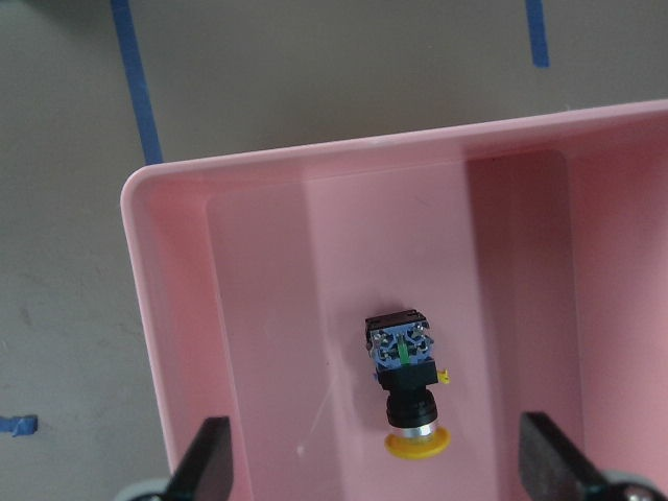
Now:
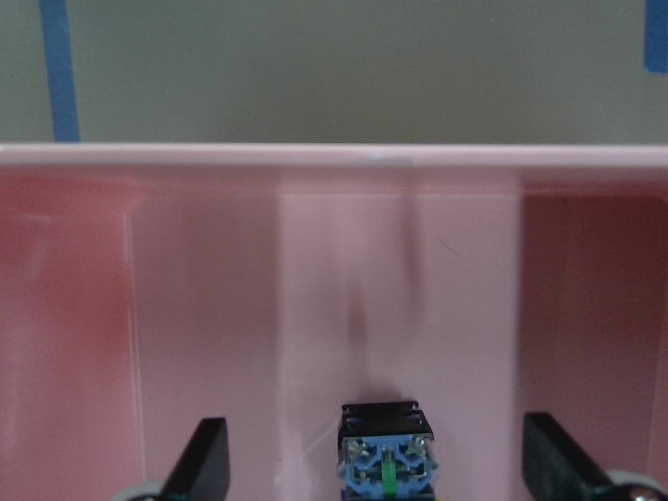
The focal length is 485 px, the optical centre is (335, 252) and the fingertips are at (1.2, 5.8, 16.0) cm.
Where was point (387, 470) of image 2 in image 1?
[401, 349]
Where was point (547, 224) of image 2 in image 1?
[485, 178]
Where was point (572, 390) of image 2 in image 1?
[518, 290]
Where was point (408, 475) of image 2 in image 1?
[415, 350]
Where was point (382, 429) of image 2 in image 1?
[394, 322]
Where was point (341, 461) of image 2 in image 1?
[371, 347]
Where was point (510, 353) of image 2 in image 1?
[473, 269]
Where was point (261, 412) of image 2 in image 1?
[311, 333]
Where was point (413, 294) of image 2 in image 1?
[403, 237]
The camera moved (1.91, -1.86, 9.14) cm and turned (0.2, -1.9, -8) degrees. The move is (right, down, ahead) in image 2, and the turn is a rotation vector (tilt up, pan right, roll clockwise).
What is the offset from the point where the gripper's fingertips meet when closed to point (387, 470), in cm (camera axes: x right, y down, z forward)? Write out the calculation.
In image 1: (401, 349)
Lens distortion: small
Without the rotation = (401, 349) rotated by (-0.2, 1.9, 8) degrees = (403, 361)
Disparity in y = 361 - 470 = -109 px
Pixels from centre = 361 - 252 = 109 px
Depth = (focal length · move down - pixels from centre · move ahead) / disparity = (485 · (-1.86) - 109 · 9.14) / (-109) = (-902.1 - 996.26) / (-109) = -1898.36 / (-109) = 17.4 cm
Right of the camera = (x - centre x) · depth / focal length = (387 - 335) · 17.4 / 485 = 1.9 cm
Down from the camera = (y - centre y) · depth / focal length = (470 - 252) · 17.4 / 485 = 7.8 cm
Offset = (right, down, depth) - fingertips = (1.9, 7.8, 17.4) - (1.2, 5.8, 16.0) = (0.7, 2.0, 1.4) cm
Is that point where the fingertips would close? no
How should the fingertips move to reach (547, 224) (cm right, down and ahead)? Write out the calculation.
In image 1: (485, 178)
Lens distortion: small
Without the rotation = (485, 178) rotated by (-0.2, 1.9, 8) degrees = (512, 202)
Disparity in x = 512 - 547 = -35 px
Pixels from centre = 512 - 335 = 177 px
Depth = (focal length · move right - pixels from centre · move ahead) / disparity = (485 · 1.91 - 177 · 9.14) / (-35) = (926.35 - 1617.78) / (-35) = -691.43 / (-35) = 19.8 cm
Right of the camera = (x - centre x) · depth / focal length = (547 - 335) · 19.8 / 485 = 8.7 cm
Down from the camera = (y - centre y) · depth / focal length = (224 - 252) · 19.8 / 485 = -1.1 cm
Offset = (right, down, depth) - fingertips = (8.7, -1.1, 19.8) - (1.2, 5.8, 16.0) = (7.5, -6.9, 3.8) cm
Is that point where the fingertips would close? no
